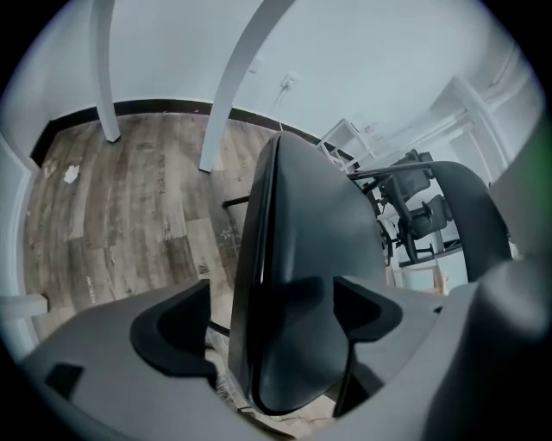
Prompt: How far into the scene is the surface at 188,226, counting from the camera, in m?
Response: 0.412

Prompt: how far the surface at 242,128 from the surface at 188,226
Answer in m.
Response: 0.712

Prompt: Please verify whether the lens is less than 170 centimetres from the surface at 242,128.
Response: Yes

